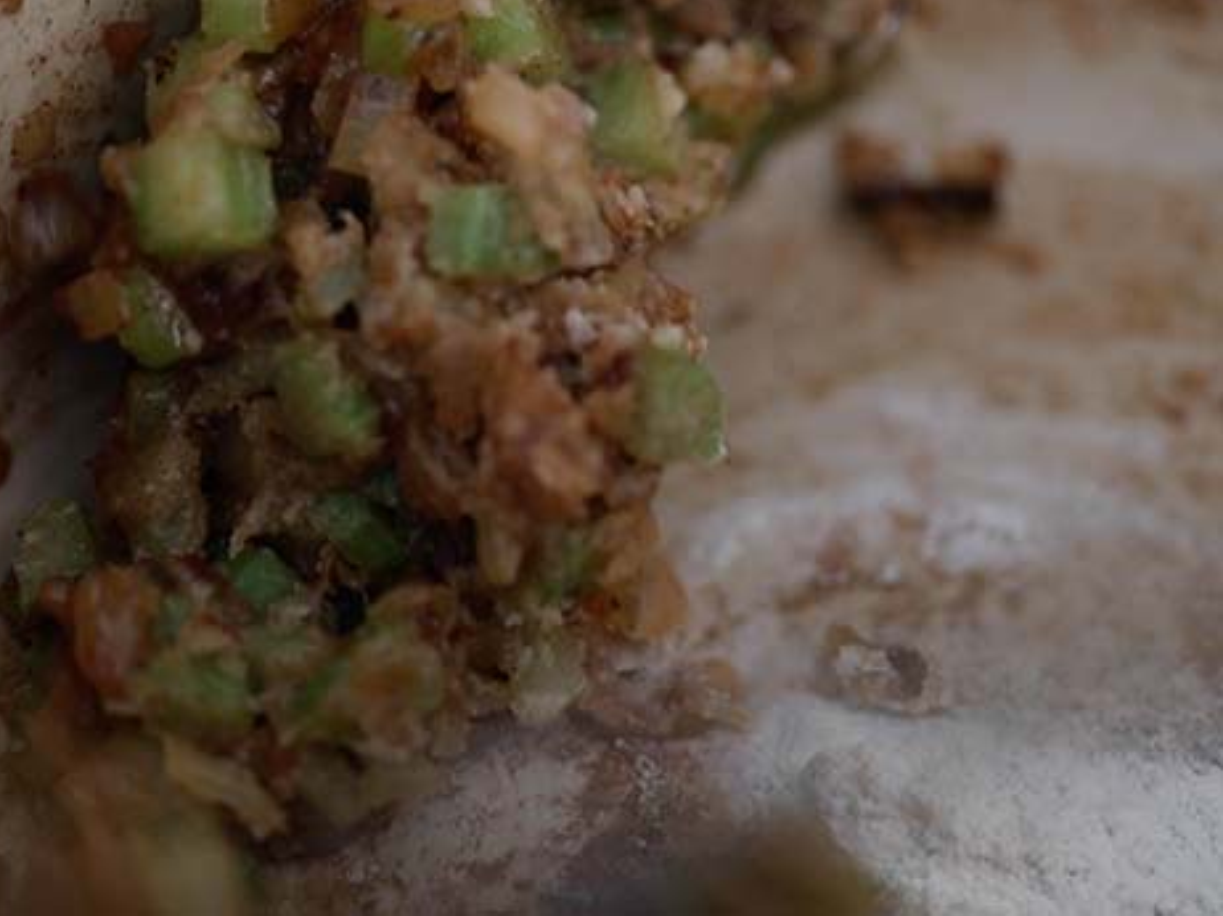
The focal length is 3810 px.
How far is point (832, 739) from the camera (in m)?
0.22
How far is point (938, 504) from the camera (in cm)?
23.5
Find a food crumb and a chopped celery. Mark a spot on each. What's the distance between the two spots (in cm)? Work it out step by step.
Food crumb: pixel (919, 189), depth ≈ 25.2 cm
Chopped celery: pixel (199, 197), depth ≈ 19.3 cm
Gap in the image plane ≈ 4.5 cm
Depth gap = 25.2 - 19.3 = 5.9 cm
Total distance = sqrt(gap in the image plane^2 + depth gap^2) = sqrt(4.5^2 + 5.9^2) = 7.4 cm
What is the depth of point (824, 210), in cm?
25.1
